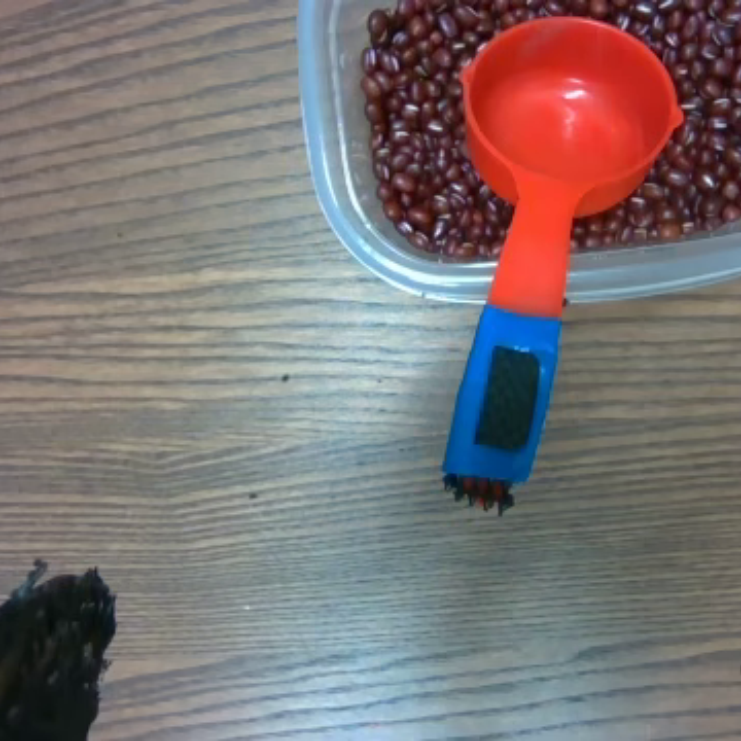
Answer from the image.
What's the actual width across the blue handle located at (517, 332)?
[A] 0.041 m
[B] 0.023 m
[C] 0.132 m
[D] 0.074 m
B
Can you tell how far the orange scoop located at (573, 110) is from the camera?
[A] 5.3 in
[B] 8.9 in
B
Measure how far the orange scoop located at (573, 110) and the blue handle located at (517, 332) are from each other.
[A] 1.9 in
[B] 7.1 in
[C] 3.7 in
C
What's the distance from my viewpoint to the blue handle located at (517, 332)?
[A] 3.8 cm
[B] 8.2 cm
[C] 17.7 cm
C
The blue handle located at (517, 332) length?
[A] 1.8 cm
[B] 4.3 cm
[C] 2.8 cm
B
